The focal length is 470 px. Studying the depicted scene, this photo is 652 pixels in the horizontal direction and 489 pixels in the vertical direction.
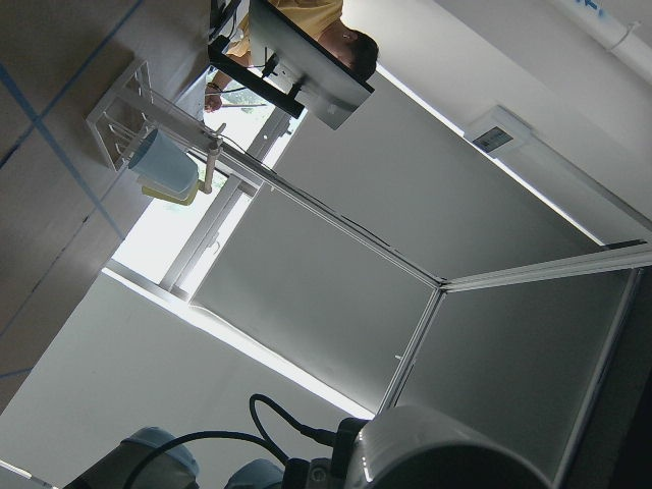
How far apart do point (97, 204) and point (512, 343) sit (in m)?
2.698

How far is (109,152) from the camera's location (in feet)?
2.739

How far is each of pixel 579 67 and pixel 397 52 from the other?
2.970 ft

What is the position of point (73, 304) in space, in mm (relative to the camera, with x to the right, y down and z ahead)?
(-649, 146, 1215)

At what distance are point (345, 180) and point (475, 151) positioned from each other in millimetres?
885

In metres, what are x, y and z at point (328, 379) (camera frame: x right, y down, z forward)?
(0.011, 0.728, 2.608)

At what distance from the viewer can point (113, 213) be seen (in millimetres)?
1082

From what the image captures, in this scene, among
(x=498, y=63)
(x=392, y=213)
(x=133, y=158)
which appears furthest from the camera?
(x=392, y=213)

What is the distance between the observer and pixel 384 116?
292.3 cm

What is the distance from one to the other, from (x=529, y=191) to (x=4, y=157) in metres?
3.061

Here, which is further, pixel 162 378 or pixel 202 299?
pixel 202 299

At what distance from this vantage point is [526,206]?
307.2 centimetres

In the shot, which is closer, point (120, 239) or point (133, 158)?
point (133, 158)

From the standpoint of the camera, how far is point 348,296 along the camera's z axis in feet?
8.817

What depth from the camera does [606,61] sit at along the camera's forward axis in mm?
2309

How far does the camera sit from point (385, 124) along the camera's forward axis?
2.919 meters

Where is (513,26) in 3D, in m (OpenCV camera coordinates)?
(0.880, -1.035, 2.220)

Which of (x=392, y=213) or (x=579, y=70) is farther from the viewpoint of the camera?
(x=392, y=213)

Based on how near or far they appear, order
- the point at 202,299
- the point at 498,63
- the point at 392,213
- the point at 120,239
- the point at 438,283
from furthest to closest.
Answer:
the point at 392,213 > the point at 202,299 > the point at 498,63 > the point at 438,283 > the point at 120,239

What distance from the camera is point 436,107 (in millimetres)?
2829

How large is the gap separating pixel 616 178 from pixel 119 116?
8.508ft

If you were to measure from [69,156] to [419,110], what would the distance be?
8.451 feet

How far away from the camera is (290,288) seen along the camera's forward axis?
2.621 m
